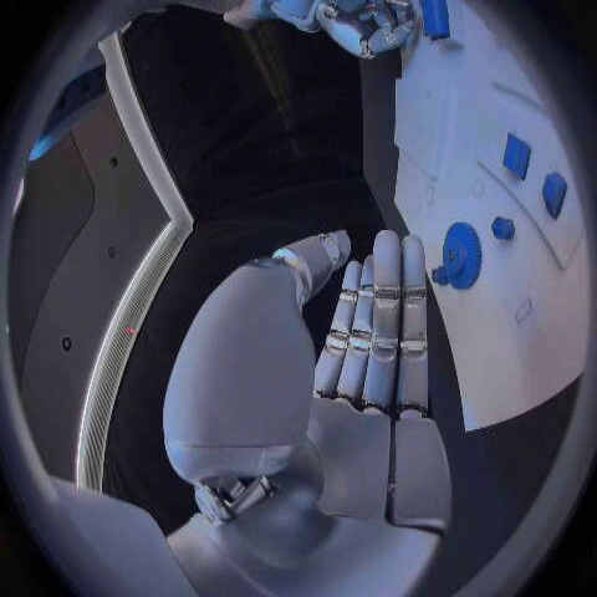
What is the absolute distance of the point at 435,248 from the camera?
204mm

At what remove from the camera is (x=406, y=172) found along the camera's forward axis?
26.6 centimetres

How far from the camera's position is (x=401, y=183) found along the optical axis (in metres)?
0.312

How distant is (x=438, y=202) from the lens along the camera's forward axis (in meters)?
0.174

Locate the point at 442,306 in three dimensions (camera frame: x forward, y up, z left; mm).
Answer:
(194, -9, -203)

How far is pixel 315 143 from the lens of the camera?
2.588ft

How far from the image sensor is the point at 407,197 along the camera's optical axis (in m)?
0.289

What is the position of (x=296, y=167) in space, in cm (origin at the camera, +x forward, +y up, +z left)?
(91.2, 63.8, 2.6)

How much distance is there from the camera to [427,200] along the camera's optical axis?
206mm

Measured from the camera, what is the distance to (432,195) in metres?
0.188

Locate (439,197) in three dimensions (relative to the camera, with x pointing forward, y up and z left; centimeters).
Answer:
(16.8, 11.0, -18.8)

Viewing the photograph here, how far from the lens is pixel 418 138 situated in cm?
18.1
